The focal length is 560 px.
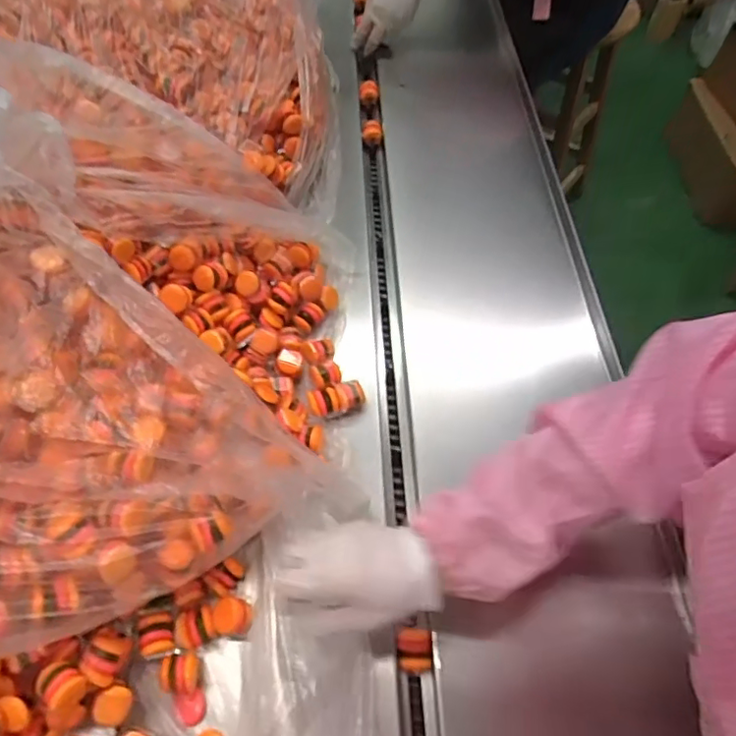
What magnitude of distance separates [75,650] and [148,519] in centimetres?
12.6

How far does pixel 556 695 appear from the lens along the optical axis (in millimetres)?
518

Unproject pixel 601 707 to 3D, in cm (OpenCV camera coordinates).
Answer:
(19.4, 28.6, 51.4)

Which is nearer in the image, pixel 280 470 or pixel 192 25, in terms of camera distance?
pixel 280 470

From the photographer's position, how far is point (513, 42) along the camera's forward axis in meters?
1.148

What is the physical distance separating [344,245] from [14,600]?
509 millimetres

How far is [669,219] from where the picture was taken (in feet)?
5.901

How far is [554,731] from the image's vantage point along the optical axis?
507 millimetres

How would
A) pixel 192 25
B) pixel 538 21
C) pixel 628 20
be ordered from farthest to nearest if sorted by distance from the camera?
pixel 628 20, pixel 538 21, pixel 192 25

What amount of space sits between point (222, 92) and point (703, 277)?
62.99 inches

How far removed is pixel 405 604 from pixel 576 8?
50.13 inches

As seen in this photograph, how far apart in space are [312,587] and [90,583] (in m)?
0.174

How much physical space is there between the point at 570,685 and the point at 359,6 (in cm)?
112.9

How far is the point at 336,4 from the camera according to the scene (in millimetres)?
1059

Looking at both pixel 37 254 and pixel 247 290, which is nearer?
pixel 37 254

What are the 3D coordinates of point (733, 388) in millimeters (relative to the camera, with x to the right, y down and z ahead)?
(209, 11, 349)

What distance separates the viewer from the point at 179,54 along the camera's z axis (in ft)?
2.293

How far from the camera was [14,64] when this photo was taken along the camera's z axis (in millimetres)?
583

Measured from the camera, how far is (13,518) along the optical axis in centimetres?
39.4

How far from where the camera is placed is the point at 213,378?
0.482 meters

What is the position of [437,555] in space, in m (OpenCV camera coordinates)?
(0.046, 0.130, 0.406)

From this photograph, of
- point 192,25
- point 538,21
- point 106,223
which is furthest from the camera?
point 538,21

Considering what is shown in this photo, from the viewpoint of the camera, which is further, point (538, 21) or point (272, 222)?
point (538, 21)
